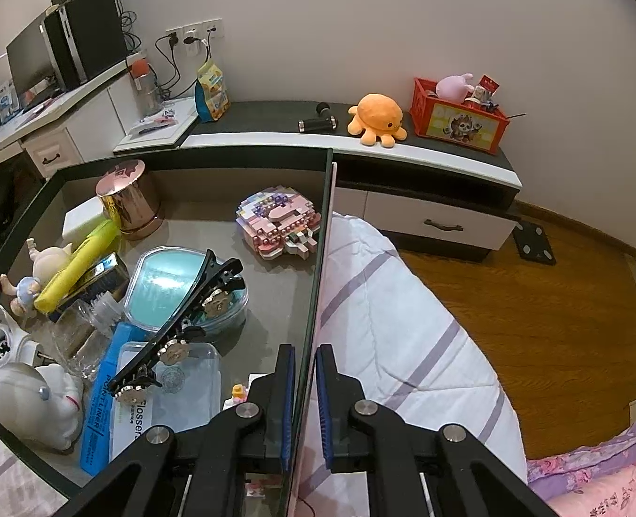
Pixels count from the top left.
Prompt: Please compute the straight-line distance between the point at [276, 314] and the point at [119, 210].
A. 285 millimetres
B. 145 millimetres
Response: B.

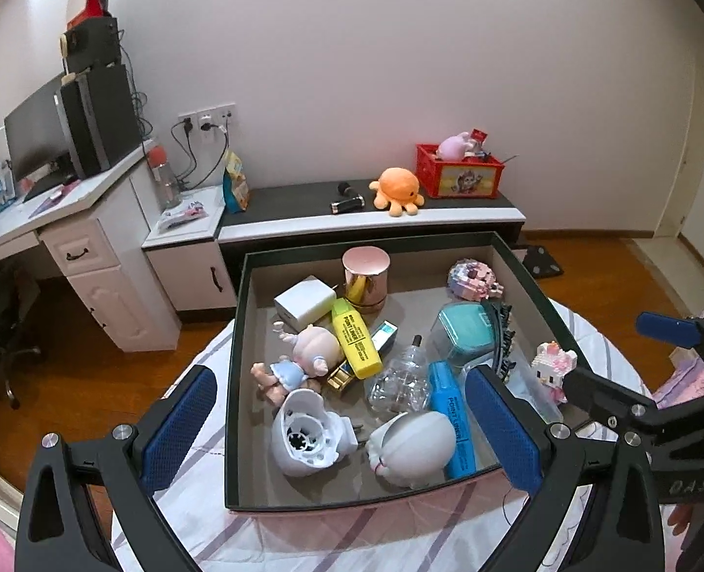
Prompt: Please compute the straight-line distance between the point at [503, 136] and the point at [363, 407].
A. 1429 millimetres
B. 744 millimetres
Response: A.

